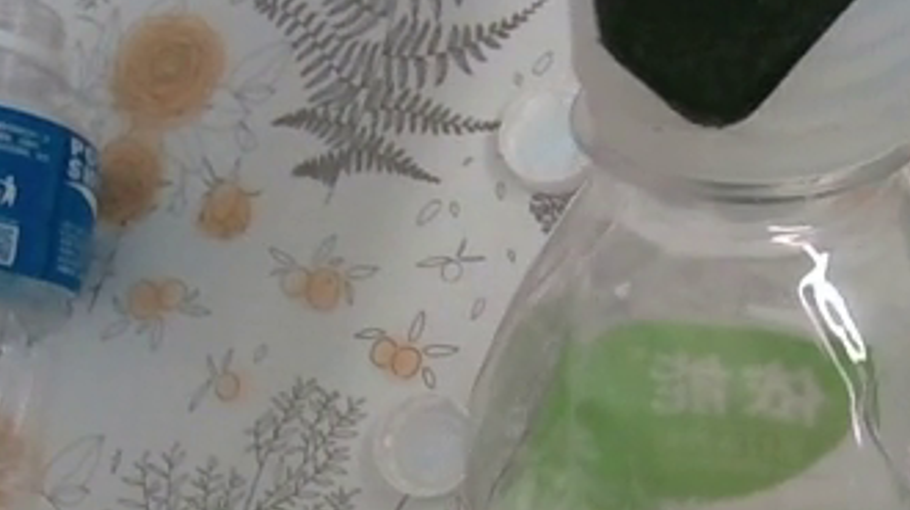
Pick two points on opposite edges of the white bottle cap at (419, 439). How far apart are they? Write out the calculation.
Actual span: about 3.0 cm
Opposite edges: (419, 398), (419, 497)
Span in pixels = 497 - 398 = 99 px
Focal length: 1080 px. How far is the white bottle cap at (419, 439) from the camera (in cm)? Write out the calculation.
Depth = focal length * actual span / span in pixels = 1080 * 3.0 / 99 = 32.7 cm
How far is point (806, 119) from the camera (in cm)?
8.7
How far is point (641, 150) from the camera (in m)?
0.092
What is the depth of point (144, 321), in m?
0.347
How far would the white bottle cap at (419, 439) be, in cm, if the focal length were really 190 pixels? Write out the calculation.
Depth = focal length * actual span / span in pixels = 190 * 3.0 / 99 = 5.8 cm
